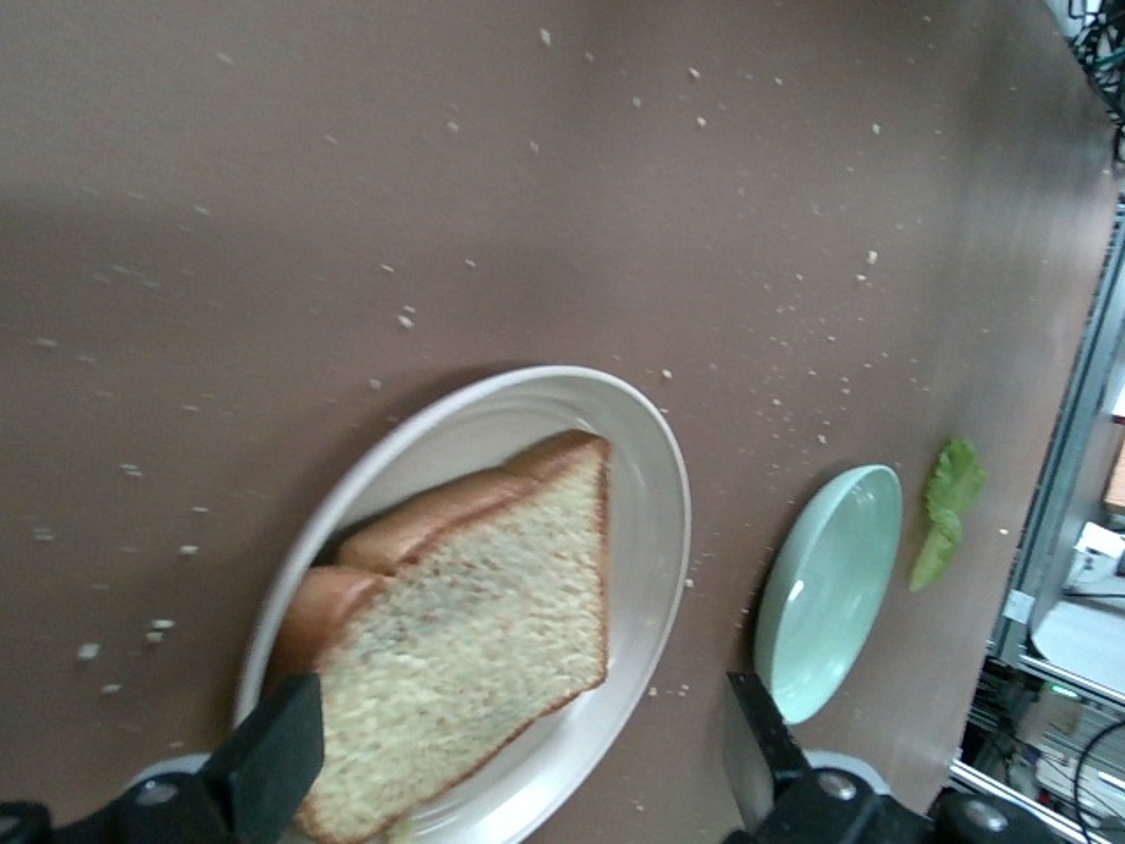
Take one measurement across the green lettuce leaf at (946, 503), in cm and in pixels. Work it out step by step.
Physical size ≈ 17.2 cm
Opposite edges: (911, 590), (971, 443)
Size in the image = √((971 - 911)² + (590 - 443)²) = 159 px
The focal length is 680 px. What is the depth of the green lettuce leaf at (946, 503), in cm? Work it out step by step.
Depth = focal length · physical size / size in the image = 680 · 17.2 / 159 = 73.6 cm
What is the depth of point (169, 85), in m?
0.150
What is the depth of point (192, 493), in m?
0.176
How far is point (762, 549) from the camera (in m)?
0.440
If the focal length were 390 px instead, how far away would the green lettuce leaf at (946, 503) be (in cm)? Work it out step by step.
Depth = focal length · physical size / size in the image = 390 · 17.2 / 159 = 42.2 cm
